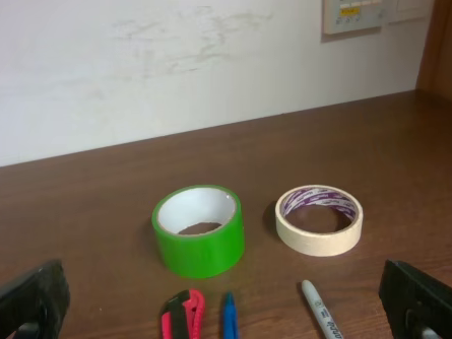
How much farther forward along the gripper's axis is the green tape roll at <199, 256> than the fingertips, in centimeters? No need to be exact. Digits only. 17
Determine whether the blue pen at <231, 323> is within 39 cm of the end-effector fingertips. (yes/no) Yes.
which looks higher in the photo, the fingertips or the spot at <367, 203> The spot at <367, 203>.
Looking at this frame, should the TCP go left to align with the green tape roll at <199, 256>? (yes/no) Yes.
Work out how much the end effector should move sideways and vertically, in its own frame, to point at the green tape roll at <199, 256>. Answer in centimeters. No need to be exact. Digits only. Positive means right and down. -3, 14
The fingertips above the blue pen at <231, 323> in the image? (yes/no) Yes.
